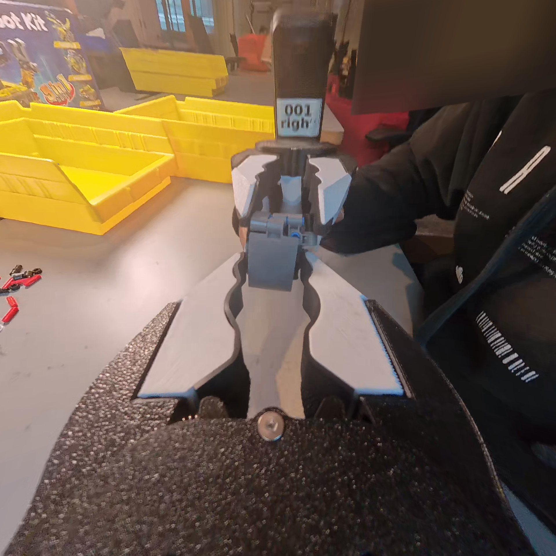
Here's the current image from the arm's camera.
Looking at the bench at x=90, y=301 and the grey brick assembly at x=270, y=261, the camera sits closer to the grey brick assembly.
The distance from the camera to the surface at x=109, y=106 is 0.64 meters.
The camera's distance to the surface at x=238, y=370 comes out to 0.07 meters.
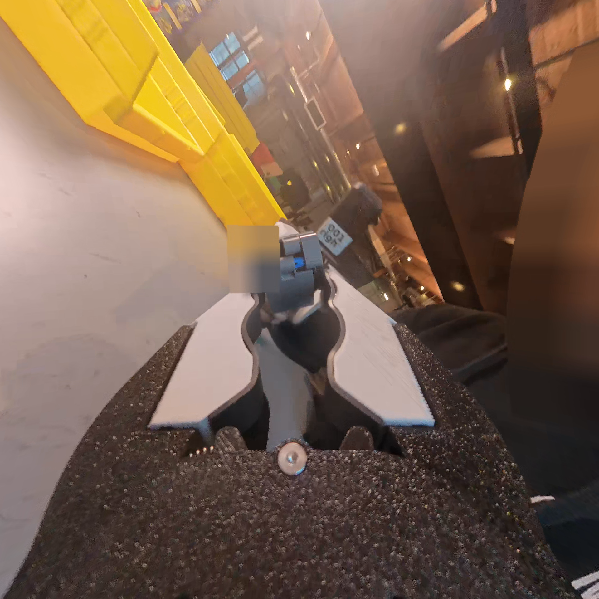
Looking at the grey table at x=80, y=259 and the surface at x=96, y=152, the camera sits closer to the grey table at x=80, y=259.
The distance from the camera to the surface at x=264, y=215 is 0.48 meters.
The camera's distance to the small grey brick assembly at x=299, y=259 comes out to 0.12 meters.
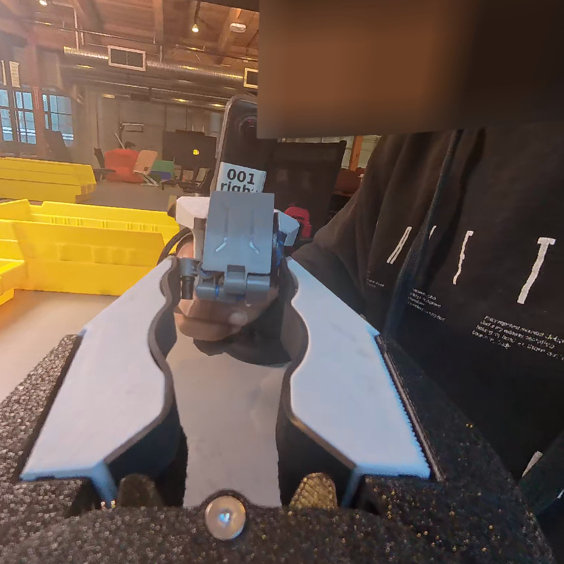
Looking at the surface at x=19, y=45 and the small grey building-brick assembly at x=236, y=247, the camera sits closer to the small grey building-brick assembly at x=236, y=247.
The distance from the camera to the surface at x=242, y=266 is 0.12 meters.
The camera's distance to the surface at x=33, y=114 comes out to 4.57 meters.
